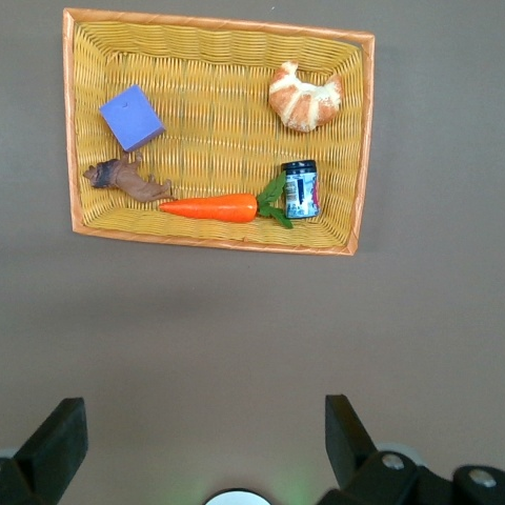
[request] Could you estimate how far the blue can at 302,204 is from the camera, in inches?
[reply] Estimated at 22.1 in.
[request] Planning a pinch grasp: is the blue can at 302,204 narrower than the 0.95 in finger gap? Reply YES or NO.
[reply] NO
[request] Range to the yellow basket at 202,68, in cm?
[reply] The depth is 57.4 cm.
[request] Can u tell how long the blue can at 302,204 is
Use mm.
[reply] I'd guess 76 mm.
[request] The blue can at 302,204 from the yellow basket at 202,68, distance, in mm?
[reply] I get 239 mm.
